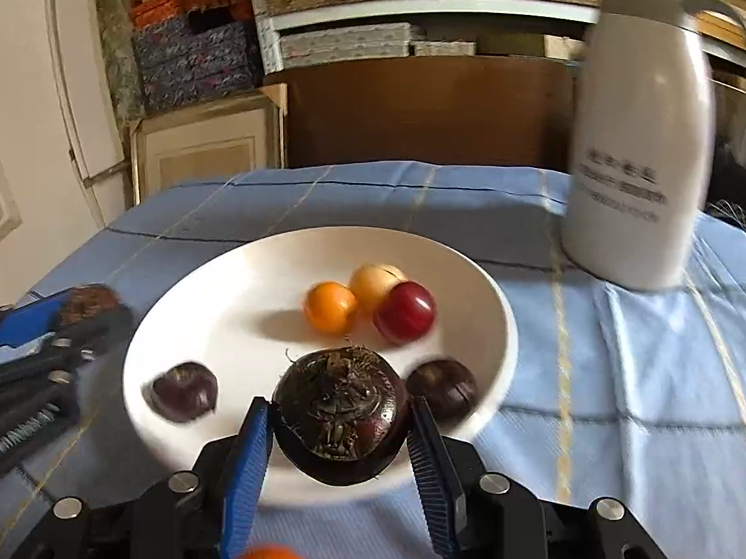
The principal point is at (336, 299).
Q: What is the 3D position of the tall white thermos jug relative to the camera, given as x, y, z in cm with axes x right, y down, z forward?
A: [23.2, -13.2, 22.1]
